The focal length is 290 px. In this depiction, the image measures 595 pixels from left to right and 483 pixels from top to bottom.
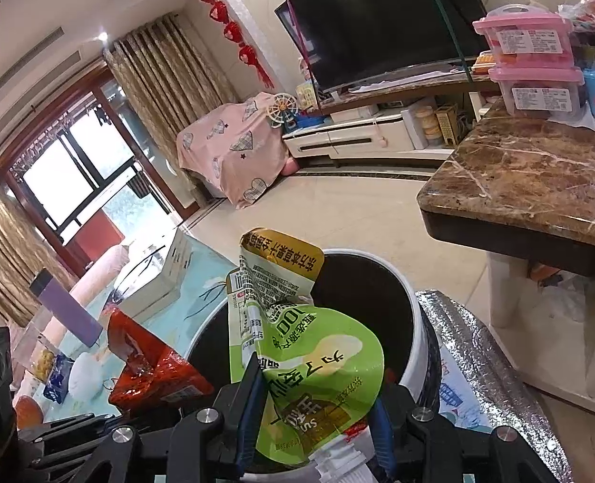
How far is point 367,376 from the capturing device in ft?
0.27

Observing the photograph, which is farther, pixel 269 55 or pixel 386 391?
pixel 269 55

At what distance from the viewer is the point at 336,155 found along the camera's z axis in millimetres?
1774

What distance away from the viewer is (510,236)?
25.9 centimetres

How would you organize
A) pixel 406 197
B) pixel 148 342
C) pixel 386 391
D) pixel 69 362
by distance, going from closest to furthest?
pixel 386 391, pixel 148 342, pixel 69 362, pixel 406 197

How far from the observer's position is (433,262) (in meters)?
0.88

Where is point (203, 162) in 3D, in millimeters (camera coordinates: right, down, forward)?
(-791, -685, 2333)

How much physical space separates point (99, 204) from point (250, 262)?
13.663ft

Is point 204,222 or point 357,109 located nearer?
point 357,109

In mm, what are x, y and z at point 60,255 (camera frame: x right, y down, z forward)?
(-2383, 29, 2235)

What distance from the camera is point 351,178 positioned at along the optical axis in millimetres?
1673

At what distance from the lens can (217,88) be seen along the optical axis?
2658 mm

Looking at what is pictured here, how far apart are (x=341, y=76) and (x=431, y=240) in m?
1.13

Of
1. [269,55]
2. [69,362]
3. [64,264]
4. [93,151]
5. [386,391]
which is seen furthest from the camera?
[93,151]

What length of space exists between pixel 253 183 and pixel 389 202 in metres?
1.16

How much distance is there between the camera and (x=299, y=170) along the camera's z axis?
87.30 inches

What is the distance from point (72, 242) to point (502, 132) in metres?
4.26

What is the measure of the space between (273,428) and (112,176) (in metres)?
4.21

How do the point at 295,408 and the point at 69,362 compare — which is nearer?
the point at 295,408

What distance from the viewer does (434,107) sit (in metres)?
1.18

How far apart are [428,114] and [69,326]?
1482 millimetres

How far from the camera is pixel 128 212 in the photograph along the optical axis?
3.52 metres

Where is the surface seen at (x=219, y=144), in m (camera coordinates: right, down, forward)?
(-0.613, -0.776, 2.177)
